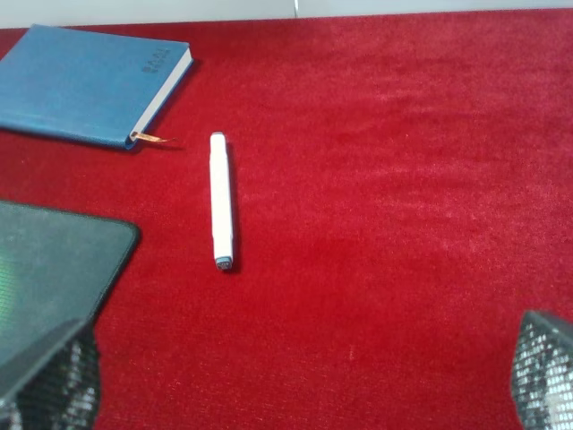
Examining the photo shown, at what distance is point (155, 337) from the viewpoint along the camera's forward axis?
16.02 inches

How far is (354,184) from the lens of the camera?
48.5cm

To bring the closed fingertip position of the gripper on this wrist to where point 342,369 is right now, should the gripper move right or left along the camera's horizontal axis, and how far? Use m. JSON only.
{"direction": "right", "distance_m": 0.035}

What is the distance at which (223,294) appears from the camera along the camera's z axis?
424 millimetres

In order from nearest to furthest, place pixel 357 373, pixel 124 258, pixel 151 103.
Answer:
pixel 357 373, pixel 124 258, pixel 151 103

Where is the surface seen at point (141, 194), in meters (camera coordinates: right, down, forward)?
(-0.134, -0.019, 0.499)

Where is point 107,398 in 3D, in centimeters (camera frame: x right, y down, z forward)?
(-12.5, 12.6, 38.0)

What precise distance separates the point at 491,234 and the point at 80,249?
0.338 meters

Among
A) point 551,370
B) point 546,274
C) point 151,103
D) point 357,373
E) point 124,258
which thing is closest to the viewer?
point 551,370

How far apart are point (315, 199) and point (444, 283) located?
5.17 inches

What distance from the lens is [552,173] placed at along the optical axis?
473mm

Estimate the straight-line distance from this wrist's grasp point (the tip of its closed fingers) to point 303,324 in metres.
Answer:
0.286

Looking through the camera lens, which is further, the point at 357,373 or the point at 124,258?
the point at 124,258

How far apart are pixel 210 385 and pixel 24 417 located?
0.298 metres

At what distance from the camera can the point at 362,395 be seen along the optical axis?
366 millimetres

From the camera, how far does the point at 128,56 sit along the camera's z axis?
1.985ft

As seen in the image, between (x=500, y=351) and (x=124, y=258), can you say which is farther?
(x=124, y=258)

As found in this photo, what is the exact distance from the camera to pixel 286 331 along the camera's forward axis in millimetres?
400

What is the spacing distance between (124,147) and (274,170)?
0.149m

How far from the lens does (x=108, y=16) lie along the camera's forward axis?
2.251 ft

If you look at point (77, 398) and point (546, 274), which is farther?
point (546, 274)

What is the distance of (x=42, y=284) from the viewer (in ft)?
1.452

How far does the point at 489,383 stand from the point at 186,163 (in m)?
0.321

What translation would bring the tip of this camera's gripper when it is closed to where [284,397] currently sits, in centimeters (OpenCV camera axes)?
(-0.5, 9.3, 25.0)

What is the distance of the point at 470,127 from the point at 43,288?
401 millimetres

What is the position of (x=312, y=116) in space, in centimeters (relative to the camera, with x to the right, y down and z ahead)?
(2.4, -9.9, 54.7)

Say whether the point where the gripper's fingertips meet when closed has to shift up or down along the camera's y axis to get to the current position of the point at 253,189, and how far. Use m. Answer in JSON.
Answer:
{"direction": "up", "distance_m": 0.053}
